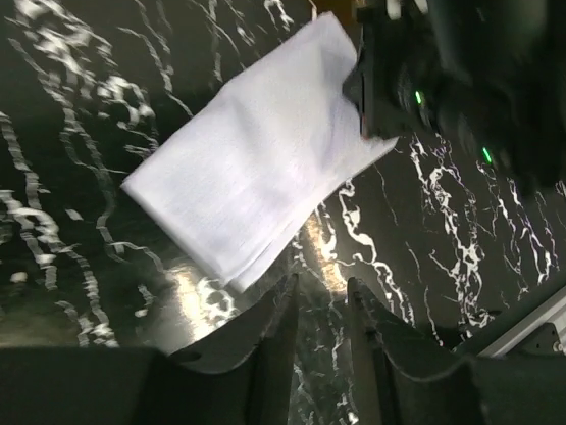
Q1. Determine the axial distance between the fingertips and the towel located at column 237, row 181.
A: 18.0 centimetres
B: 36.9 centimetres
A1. A

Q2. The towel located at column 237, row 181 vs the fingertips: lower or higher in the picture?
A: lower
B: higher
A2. B

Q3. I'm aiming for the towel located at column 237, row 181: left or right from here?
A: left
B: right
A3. A

